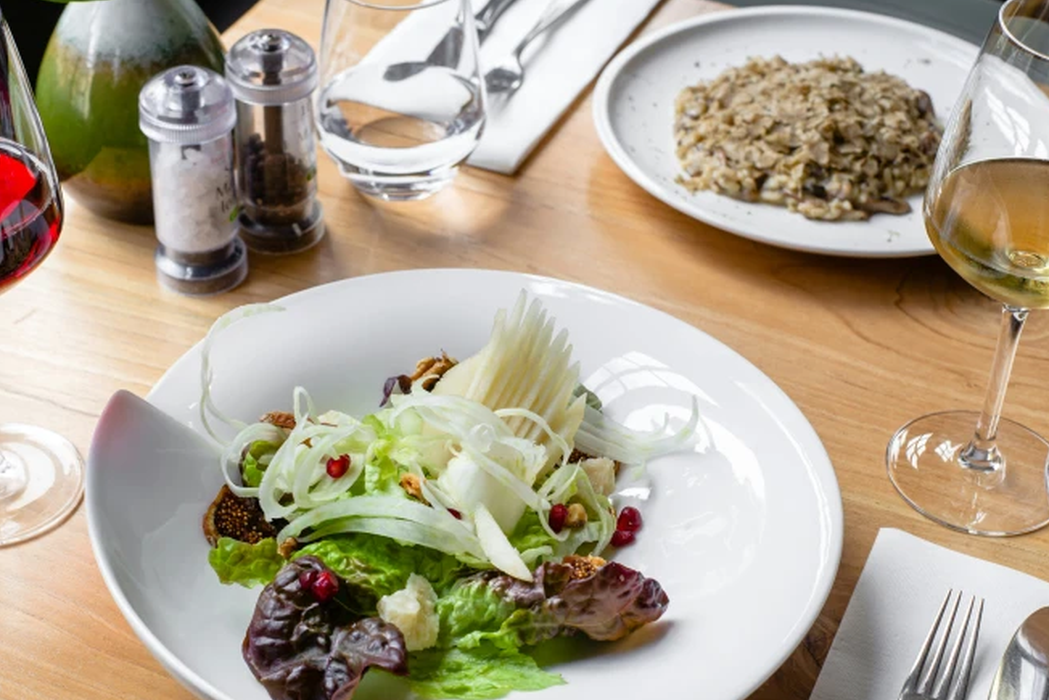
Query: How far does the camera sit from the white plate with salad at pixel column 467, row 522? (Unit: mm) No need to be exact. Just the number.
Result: 719
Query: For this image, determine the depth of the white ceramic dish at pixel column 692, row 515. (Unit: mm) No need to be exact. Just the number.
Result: 745
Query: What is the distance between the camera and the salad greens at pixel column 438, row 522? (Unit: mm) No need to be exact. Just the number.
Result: 710
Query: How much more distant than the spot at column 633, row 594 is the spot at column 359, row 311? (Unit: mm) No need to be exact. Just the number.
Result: 136
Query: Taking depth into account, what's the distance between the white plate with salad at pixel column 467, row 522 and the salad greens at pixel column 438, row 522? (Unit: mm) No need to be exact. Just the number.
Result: 14
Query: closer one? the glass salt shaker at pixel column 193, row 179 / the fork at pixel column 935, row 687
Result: fork
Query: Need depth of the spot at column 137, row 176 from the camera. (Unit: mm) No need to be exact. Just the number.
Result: 898
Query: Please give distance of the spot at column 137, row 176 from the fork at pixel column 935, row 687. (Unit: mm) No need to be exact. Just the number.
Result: 433
